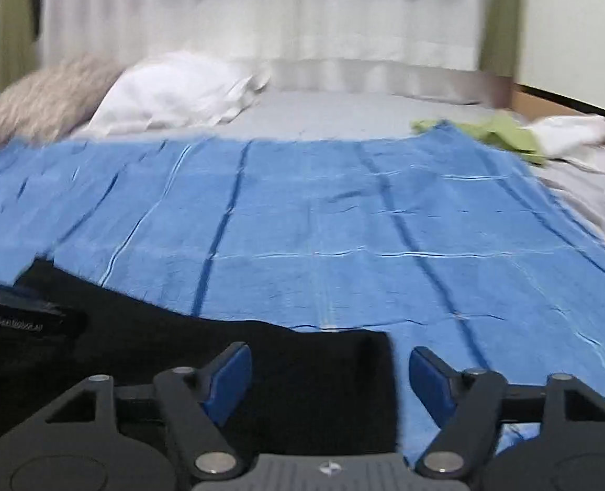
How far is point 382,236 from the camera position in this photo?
1.352 ft

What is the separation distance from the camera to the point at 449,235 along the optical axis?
0.414m

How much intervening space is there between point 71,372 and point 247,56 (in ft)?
4.907

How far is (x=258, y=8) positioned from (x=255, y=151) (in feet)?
3.498

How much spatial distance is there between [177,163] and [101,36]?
52.31 inches

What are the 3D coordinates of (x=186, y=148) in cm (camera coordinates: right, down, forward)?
(-19.7, -16.3, 62.7)

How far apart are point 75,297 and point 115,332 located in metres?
0.073

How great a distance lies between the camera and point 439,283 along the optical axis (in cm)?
33.0

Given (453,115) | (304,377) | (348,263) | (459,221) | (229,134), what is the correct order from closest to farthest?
1. (304,377)
2. (348,263)
3. (459,221)
4. (229,134)
5. (453,115)

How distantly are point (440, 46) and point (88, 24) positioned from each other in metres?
1.521

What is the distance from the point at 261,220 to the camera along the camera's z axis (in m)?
0.447

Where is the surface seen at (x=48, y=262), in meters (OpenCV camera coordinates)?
(-0.241, 0.015, 0.316)

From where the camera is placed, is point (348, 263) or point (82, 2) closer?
point (348, 263)

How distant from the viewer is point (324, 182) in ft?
1.775

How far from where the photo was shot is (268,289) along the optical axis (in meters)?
0.327

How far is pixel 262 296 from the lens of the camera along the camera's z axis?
31.9cm

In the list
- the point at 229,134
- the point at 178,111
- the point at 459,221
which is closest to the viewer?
the point at 459,221

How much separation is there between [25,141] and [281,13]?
1045mm

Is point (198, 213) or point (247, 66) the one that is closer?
point (198, 213)

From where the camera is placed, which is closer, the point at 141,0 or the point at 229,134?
the point at 229,134

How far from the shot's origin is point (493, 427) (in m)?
0.064

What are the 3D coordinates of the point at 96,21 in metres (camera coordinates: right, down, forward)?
(-0.923, -0.982, 1.343)

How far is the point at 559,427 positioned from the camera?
57 mm
